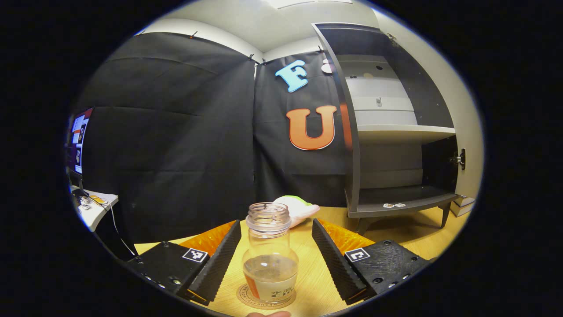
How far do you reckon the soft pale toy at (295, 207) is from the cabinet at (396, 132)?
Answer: 36 cm
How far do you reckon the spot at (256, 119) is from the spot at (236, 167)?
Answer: 38 cm
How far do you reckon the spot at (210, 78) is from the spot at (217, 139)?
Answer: 46 cm
